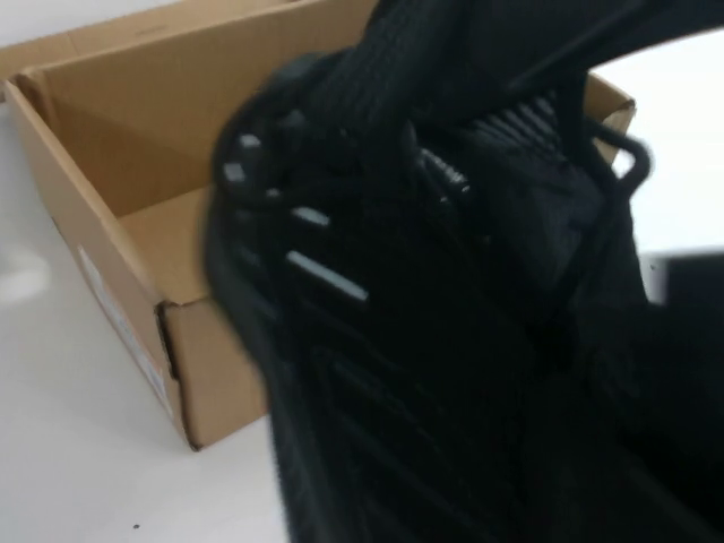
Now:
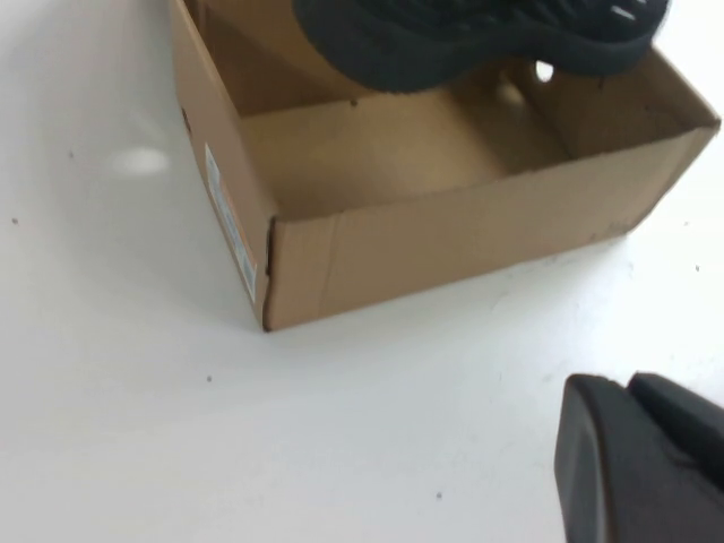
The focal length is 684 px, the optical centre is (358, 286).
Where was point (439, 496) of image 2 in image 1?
out of view
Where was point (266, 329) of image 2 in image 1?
[195, 447]
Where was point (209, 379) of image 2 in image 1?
[137, 526]
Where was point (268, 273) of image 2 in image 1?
[175, 375]
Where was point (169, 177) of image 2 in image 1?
[50, 295]
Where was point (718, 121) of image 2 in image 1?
[632, 100]
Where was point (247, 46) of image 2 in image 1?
[111, 133]
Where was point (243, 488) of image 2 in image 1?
out of view
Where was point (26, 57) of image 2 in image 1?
out of view
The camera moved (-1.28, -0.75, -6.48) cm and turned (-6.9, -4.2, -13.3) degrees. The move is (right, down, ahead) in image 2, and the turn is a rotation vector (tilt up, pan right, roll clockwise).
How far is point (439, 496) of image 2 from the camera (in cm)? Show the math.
Same point in image 1: out of view, so can't triangulate
Depth ≈ 41.4 cm
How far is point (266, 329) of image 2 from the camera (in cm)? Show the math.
Same point in image 1: (195, 447)
Lens distortion: small
Corrected for the turn = (195, 447) rotated by (6.9, 4.2, 13.3) degrees = (227, 326)
Parallax in x = 227 - 266 = -39 px
Pixels from centre = 227 - 358 = -131 px
Depth = (focal length · move right - pixels from centre · move ahead) / parallax = (684 · (-1.28) - (-131) · (-6.48)) / (-39) = (-875.52 - 848.88) / (-39) = -1724.4 / (-39) = 44.2 cm
